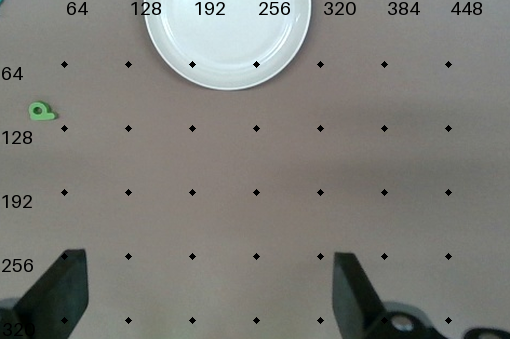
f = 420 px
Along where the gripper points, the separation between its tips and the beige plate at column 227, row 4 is 36.8 cm.
